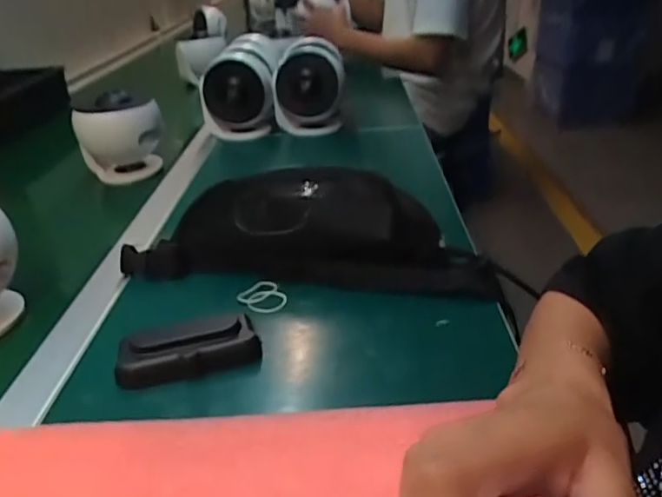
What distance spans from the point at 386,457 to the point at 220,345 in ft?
0.522

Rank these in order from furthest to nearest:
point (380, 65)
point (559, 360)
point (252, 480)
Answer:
point (380, 65)
point (252, 480)
point (559, 360)

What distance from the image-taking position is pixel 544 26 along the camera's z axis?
1989mm

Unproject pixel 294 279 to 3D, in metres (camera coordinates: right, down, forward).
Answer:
(-0.035, 0.029, 0.539)

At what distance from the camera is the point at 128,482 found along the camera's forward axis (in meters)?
0.342

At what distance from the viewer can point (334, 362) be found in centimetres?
45.0

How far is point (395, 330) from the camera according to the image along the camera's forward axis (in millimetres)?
473

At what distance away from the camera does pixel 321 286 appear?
1.764 ft

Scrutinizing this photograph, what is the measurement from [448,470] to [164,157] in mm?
825

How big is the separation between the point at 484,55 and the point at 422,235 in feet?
2.615

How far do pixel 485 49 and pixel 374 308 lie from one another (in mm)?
847

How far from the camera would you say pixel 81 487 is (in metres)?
0.340

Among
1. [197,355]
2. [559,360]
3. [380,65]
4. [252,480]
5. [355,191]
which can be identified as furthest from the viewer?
[380,65]

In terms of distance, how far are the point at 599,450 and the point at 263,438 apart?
0.225 meters

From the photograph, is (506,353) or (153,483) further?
(506,353)

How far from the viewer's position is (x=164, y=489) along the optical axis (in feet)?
1.100

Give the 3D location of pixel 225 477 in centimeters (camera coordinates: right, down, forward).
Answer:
(-6.3, 13.7, 34.1)

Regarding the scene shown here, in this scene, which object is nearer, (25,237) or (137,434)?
(137,434)

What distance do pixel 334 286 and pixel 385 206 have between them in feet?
0.289

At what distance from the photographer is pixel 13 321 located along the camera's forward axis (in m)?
0.529

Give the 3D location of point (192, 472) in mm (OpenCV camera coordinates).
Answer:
(-84, 135, 345)

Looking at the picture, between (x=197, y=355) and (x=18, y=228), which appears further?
(x=18, y=228)

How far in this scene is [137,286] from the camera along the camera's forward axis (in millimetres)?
562
